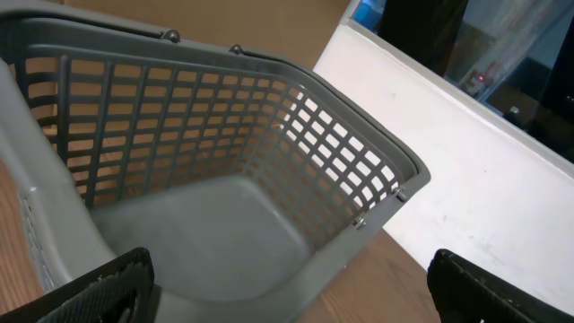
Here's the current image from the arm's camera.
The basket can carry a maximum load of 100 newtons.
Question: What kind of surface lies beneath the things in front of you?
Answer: It looks like a brown, wood-toned surface.

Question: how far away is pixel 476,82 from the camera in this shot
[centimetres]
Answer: About 68.3 cm from the camera.

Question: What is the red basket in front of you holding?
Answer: The basket is grey, not red, and it's empty.

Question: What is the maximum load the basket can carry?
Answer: The basket can carry up to 100 newtons.

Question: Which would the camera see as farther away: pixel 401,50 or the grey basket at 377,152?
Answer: Probably pixel 401,50.

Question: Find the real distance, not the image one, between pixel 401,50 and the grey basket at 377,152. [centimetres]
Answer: Straight line: 46.6 cm.

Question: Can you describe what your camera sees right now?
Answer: A large plastic container with slatted, open-grid sides takes up most of the view, and there is nothing inside it. Behind it on the right is a white panel with a dark, glossy area above. The dark tips of my gripper show at the lower edges.

